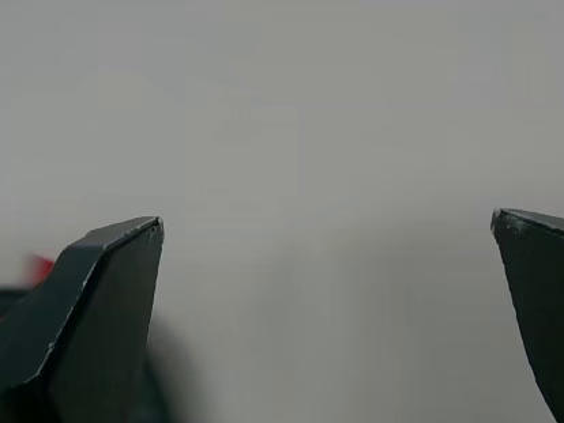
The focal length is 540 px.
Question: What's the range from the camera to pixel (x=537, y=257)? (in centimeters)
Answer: 8.9

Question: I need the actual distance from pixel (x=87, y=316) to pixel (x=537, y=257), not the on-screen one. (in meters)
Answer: 0.069

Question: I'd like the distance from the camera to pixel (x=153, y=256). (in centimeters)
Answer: 9.7

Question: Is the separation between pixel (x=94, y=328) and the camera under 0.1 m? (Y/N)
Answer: Y

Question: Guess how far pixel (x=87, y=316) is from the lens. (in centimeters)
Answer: 6.6

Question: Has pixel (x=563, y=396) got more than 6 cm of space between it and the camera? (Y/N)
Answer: Y

